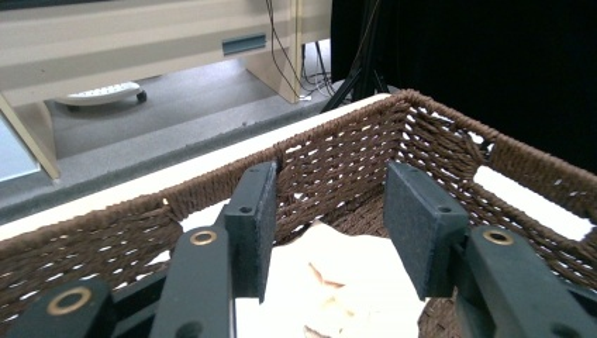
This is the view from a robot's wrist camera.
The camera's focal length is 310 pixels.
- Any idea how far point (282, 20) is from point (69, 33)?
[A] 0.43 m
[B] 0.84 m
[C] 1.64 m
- [B] 0.84 m
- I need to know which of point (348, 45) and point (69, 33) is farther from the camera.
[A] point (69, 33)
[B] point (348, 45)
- [B] point (348, 45)
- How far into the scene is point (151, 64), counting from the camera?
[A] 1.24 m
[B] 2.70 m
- [A] 1.24 m
